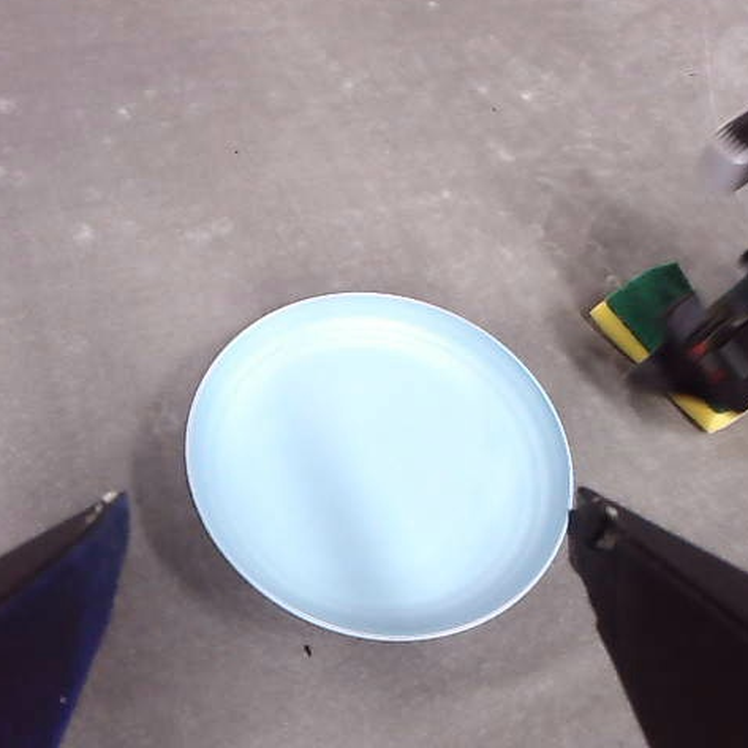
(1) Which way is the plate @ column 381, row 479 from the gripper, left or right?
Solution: Looks like right.
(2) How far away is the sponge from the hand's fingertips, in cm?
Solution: 36.2 centimeters from the fingertips.
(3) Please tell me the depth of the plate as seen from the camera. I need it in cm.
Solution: It's roughly 38.1 centimeters from the lens.
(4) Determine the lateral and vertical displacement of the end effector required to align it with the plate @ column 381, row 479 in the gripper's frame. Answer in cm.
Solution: Move the gripper 1.7 centimeters right and 11.7 centimeters down.
